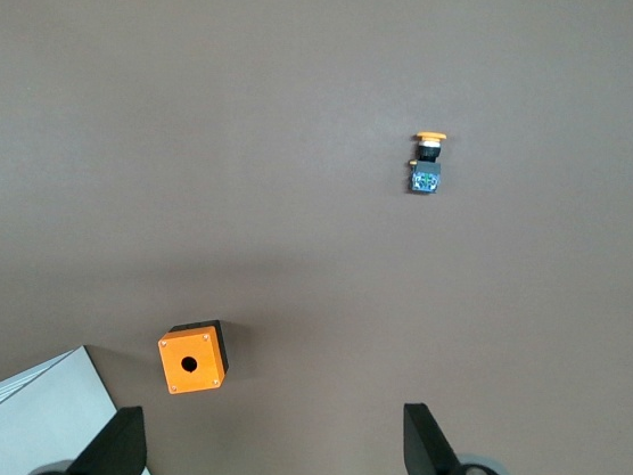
What distance separates the white drawer cabinet @ (26, 433) from point (92, 210)?
29.7 cm
Depth difference? the orange cube @ (191, 358) vs. the white drawer cabinet @ (26, 433).
12.3 cm
What depth would a depth sensor at the camera report for point (474, 181)?
61.2 cm
How far into the scene is the button @ (428, 164), counting from the camera?
58.5 cm
the depth at point (286, 361)?
64.3 cm
The orange cube @ (191, 358) from point (1, 34), distance?
50.9 cm
